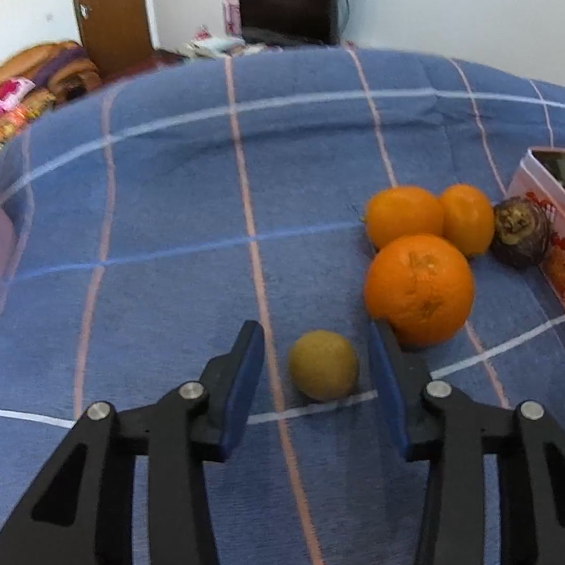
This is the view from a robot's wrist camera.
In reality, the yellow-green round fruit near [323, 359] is 2.4 cm wide.
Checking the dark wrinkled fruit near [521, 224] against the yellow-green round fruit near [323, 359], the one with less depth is the yellow-green round fruit.
